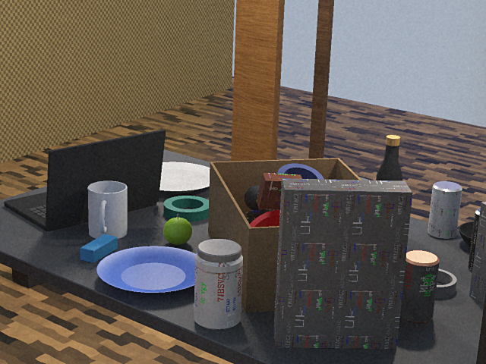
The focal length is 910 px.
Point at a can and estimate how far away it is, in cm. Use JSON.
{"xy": [444, 210], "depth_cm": 205.9}
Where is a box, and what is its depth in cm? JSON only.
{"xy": [341, 263], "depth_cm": 153.4}
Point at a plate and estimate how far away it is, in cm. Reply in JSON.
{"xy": [149, 269], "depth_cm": 186.1}
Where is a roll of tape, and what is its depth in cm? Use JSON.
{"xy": [187, 202], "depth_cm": 221.8}
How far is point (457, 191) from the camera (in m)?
2.048
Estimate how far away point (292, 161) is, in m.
2.052
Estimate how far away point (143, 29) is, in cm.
624.3
